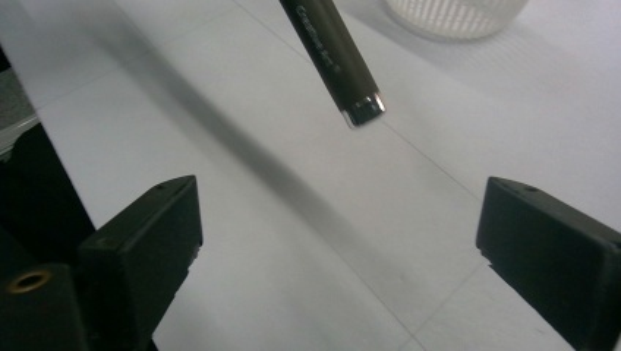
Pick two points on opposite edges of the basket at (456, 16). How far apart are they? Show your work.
Actual span ≈ 9.2 cm
Edges: (399, 20), (511, 20)
Span in the image = 511 - 399 = 112 px
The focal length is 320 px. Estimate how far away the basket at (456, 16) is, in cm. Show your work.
Distance from the camera = focal length × actual span / span in the image = 320 × 9.2 / 112 = 26.3 cm
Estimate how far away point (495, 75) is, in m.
0.26
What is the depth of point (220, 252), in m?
0.19
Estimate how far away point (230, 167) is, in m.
0.22
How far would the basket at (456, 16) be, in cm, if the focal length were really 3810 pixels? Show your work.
Distance from the camera = focal length × actual span / span in the image = 3810 × 9.2 / 112 = 313.0 cm
